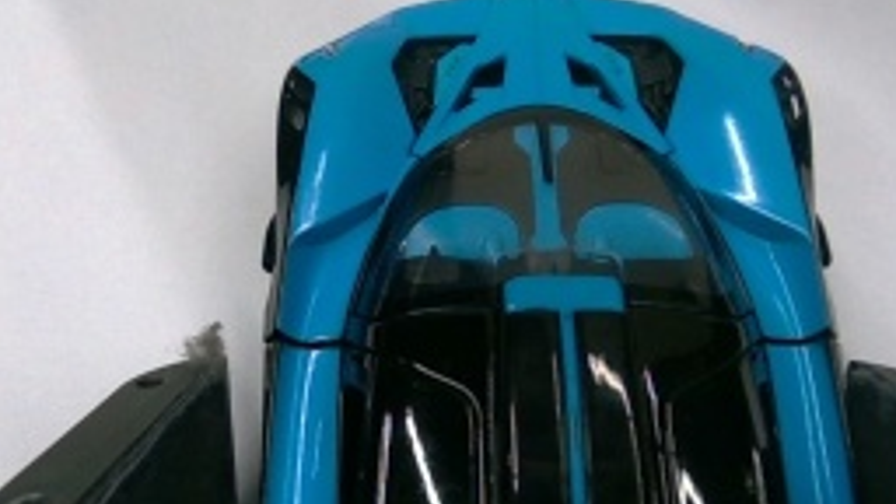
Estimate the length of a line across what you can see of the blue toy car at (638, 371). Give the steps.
Actual size ≈ 5.9 cm
Endpoints: (267, 371), (838, 371)
Size in pixels = 838 − 267 = 571 px
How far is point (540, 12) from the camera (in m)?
0.09
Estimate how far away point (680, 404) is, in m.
0.07
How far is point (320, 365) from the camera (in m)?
0.08
